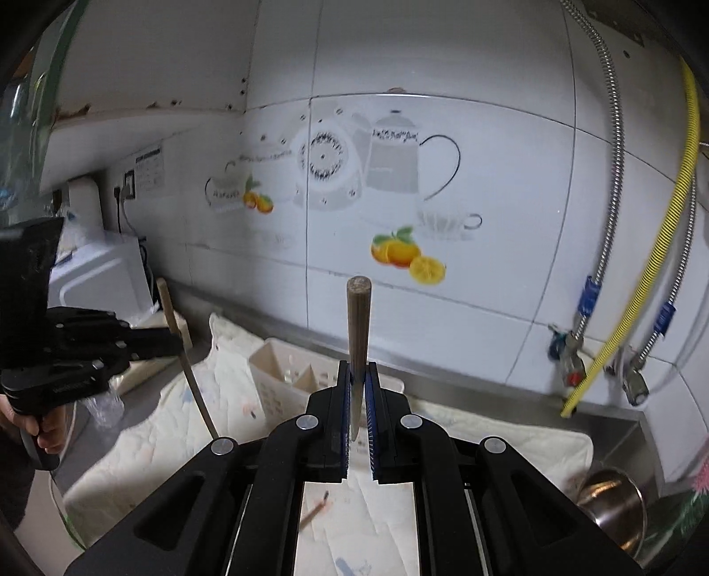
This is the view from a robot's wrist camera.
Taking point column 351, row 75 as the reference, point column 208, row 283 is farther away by 27 cm.
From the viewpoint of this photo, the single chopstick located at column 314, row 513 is 27 cm away.
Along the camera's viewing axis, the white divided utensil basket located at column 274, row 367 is 37 cm out.
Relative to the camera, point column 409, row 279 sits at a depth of 35 cm.
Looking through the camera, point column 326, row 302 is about 42 cm away.
